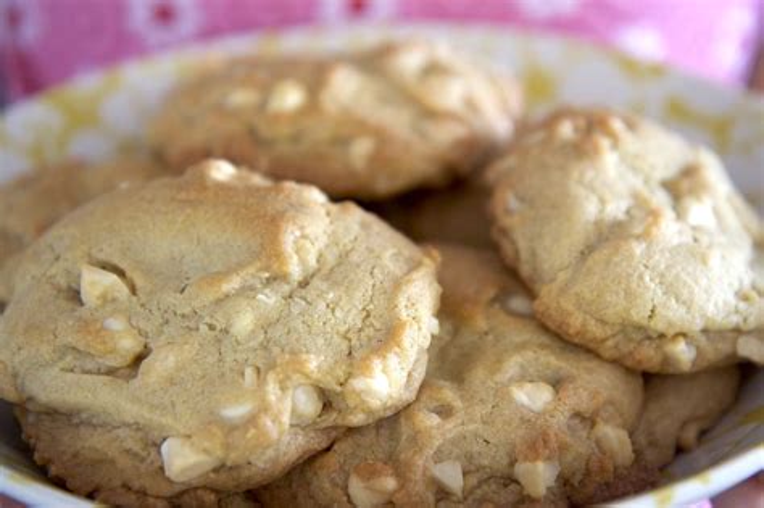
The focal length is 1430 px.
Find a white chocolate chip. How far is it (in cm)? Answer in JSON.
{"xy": [184, 460], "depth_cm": 23.8}
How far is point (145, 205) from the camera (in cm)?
27.0
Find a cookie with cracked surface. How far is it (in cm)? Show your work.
Position in the image: (344, 116)
Opposite edges: (153, 120), (518, 110)
Size in pixels = √((518 − 153)² + (120 − 110)²) = 365 px
True size ≈ 8.1 cm
Distance from the camera = focal length × true size / size in pixels = 1430 × 8.1 / 365 = 31.7 cm
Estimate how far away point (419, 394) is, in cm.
25.6
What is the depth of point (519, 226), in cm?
28.0
